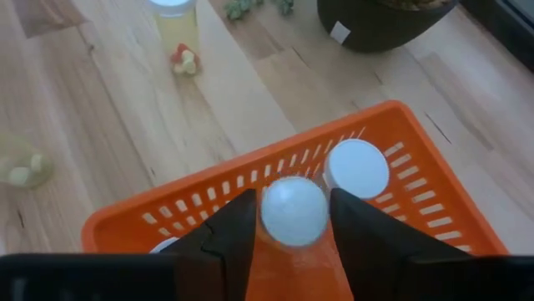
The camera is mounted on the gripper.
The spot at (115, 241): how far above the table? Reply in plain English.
Its height is 4.8 centimetres.
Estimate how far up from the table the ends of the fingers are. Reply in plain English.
The drop is 5.9 centimetres.
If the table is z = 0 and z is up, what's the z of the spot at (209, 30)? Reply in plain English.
It's 0.0 centimetres up.
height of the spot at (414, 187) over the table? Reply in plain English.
Its height is 3.8 centimetres.
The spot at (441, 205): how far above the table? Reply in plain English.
It's 4.5 centimetres up.
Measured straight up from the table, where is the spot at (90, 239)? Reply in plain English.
Its height is 5.7 centimetres.
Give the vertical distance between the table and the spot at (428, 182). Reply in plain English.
Its height is 4.7 centimetres.
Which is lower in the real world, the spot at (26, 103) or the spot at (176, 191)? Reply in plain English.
It's the spot at (26, 103).
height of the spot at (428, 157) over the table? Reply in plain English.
Its height is 5.4 centimetres.
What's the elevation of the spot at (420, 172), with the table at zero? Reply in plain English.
Its height is 4.6 centimetres.
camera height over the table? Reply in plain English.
The camera is at 16.4 centimetres.
